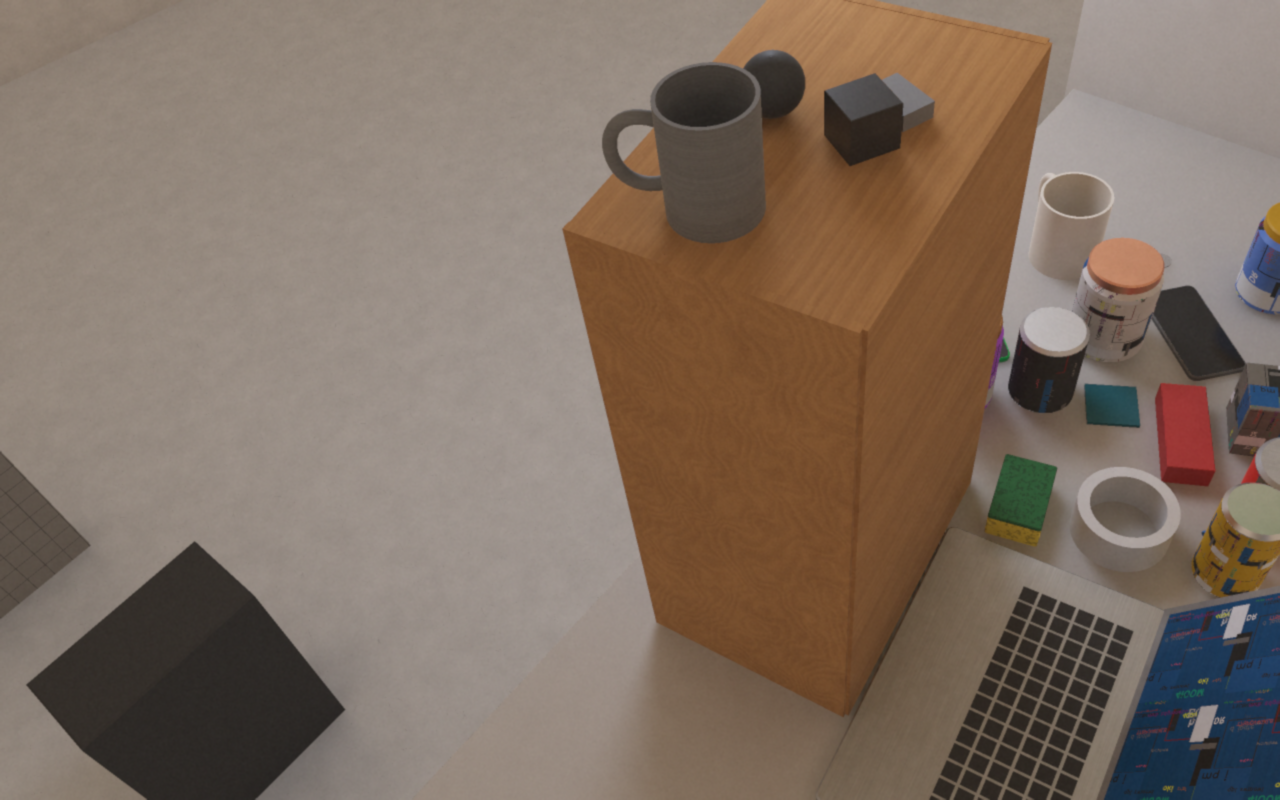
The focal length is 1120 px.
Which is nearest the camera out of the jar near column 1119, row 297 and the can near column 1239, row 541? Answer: That would be the can.
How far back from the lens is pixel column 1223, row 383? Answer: It's roughly 4.3 ft from the lens.
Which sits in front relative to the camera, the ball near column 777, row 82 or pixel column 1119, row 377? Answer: The nearer one is the ball near column 777, row 82.
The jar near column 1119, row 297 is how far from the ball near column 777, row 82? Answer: About 2.2 ft apart.
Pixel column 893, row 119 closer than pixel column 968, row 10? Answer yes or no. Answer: yes
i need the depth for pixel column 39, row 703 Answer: It's 7.4 ft away.
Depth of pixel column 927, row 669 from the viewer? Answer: 3.7 ft, roughly.
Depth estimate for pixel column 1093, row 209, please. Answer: Roughly 4.7 ft from the viewpoint.
